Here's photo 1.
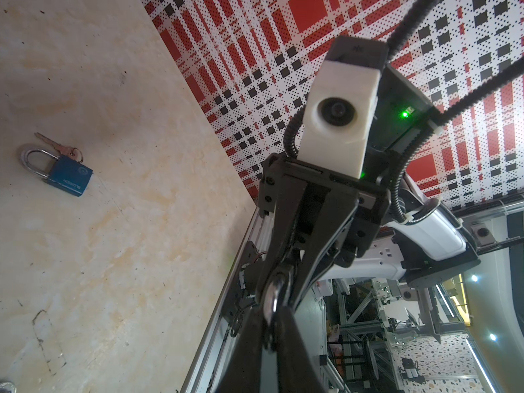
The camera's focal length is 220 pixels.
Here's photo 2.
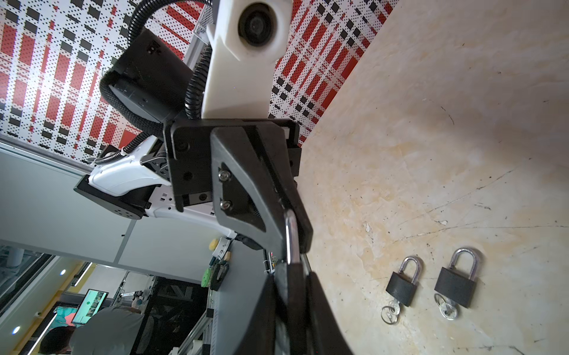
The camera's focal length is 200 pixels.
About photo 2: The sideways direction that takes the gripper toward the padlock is right.
